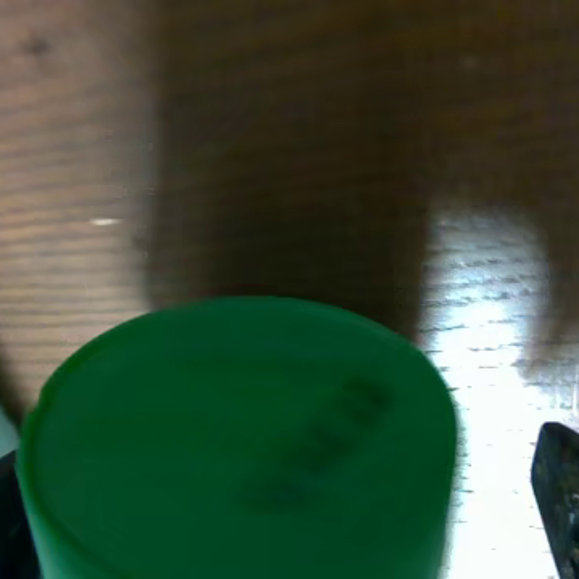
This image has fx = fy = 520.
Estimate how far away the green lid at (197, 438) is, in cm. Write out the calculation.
Actual size ~ 6.1 cm
Edge pixels: (23, 438), (457, 438)
Size in pixels = 457 - 23 = 434 px
Depth = focal length * actual size / size in pixels = 520 * 6.1 / 434 = 7.3 cm
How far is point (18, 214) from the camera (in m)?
0.117
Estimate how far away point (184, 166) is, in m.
0.103
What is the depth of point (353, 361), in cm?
8.4
